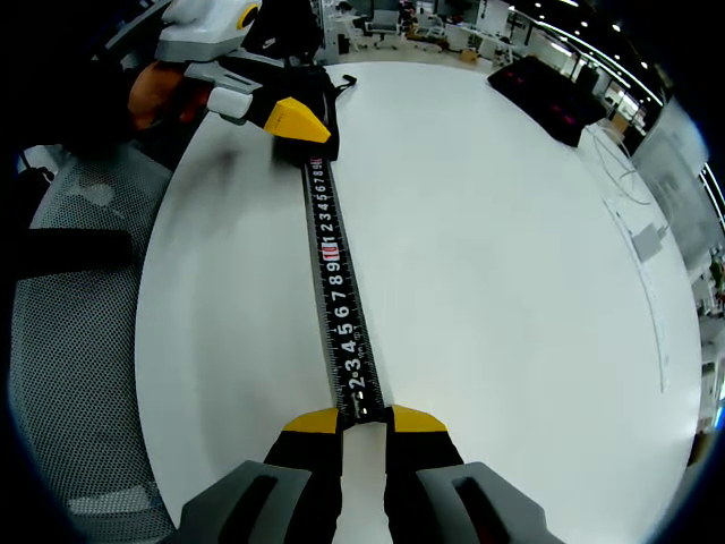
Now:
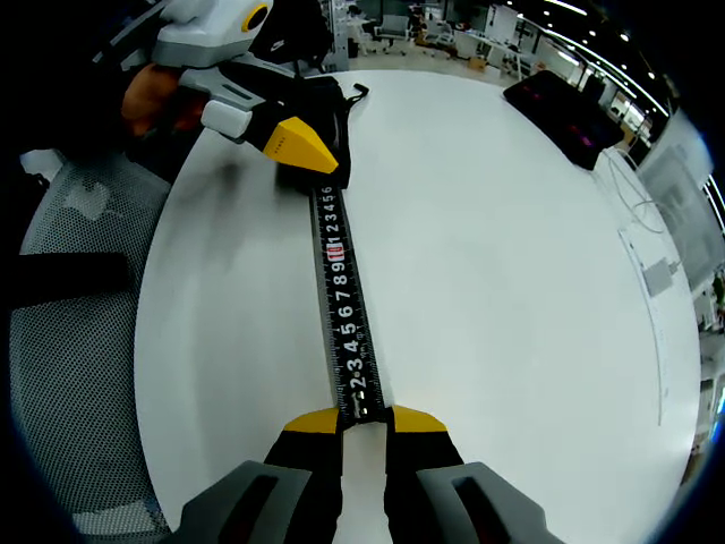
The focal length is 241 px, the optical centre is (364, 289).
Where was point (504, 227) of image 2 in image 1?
[484, 195]
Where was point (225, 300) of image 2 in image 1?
[222, 266]
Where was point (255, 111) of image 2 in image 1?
[255, 94]
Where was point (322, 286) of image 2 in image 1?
[309, 243]
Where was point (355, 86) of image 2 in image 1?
[343, 77]
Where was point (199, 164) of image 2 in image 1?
[200, 151]
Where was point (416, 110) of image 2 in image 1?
[402, 97]
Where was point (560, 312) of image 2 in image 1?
[543, 273]
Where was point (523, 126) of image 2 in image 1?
[508, 110]
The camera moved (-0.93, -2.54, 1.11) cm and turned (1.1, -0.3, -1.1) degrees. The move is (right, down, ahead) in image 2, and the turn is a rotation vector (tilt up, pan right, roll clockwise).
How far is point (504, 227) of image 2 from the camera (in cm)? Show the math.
In image 1: (484, 195)
Lens distortion: too large to triangulate
Estimated depth: about 17.2 cm
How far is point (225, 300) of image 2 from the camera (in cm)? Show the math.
In image 1: (222, 266)
Lens distortion: too large to triangulate
Estimated depth: about 15.4 cm
